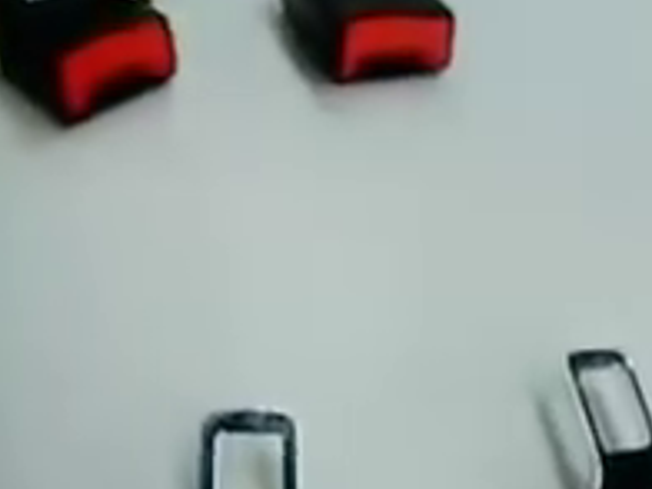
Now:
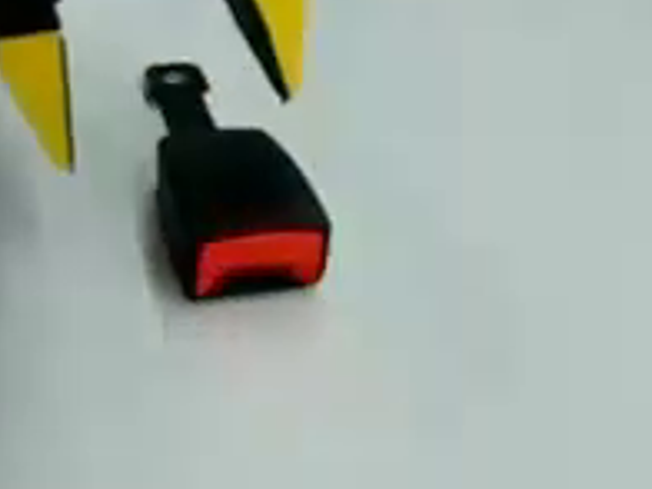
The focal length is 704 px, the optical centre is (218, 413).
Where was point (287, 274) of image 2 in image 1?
[418, 59]
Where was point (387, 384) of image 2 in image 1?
[519, 147]
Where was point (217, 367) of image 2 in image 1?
[369, 133]
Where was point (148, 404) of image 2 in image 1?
[313, 160]
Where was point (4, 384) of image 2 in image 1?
[173, 153]
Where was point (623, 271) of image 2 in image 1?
out of view
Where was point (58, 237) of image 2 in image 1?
[198, 51]
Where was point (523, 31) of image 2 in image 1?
out of view
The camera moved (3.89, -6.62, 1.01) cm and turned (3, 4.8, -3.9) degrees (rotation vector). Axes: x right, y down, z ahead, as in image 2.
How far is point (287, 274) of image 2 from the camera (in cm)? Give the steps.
Match in image 1: (418, 59)
Lens distortion: too large to triangulate
Depth by eye ~ 23.2 cm
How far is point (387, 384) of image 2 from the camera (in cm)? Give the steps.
Match in image 1: (519, 147)
Lens distortion: too large to triangulate
Depth by eye ~ 22.5 cm
